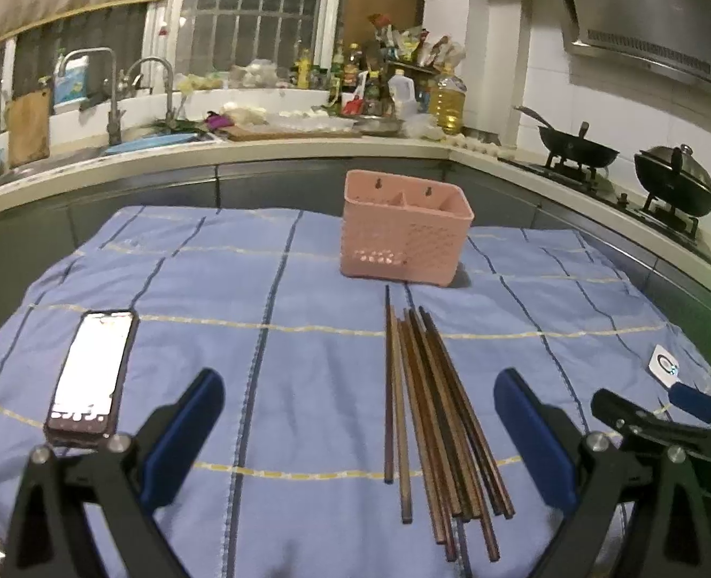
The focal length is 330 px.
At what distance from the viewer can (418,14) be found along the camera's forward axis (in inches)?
48.55

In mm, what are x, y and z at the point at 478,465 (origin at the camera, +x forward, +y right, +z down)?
(225, 98, 142)

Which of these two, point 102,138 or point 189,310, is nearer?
point 189,310

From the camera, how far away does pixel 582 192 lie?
723mm

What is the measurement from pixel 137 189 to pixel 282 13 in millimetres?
1178

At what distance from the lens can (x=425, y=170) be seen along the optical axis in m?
1.009

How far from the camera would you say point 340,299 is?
1.246 feet

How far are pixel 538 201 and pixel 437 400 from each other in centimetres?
75.9

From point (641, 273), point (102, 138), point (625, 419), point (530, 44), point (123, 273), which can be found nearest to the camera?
point (625, 419)

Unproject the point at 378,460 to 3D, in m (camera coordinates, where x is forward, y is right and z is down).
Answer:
(0.221, 0.017, 0.127)

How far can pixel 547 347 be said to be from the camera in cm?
34.6

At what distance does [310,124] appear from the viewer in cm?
86.5

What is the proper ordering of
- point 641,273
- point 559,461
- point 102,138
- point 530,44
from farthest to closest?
point 530,44, point 102,138, point 641,273, point 559,461

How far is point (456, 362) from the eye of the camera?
0.318 m

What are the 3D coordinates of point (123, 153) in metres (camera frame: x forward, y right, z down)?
(0.576, -0.536, -0.310)

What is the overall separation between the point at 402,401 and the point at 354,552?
13.6cm

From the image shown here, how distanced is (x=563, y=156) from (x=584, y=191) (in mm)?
191

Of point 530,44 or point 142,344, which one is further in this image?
point 530,44

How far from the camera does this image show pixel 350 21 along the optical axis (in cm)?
111.9

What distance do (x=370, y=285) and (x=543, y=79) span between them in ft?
4.535

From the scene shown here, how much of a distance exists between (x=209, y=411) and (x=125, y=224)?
0.544m

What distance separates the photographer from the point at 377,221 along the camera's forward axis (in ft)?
1.255

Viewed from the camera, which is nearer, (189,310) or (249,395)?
(249,395)
